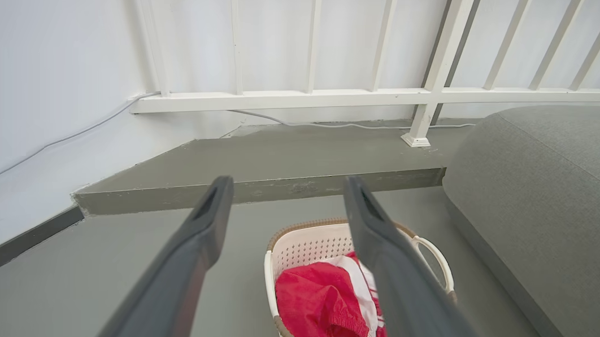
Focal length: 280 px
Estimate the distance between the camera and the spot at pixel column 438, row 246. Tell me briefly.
Roughly 0.671 meters from the viewpoint.
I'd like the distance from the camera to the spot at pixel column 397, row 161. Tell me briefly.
Close to 0.840 meters.
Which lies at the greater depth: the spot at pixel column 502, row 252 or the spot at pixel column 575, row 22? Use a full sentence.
The spot at pixel column 575, row 22 is the more distant one.
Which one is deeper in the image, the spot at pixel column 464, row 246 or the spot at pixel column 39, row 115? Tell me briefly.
the spot at pixel column 464, row 246
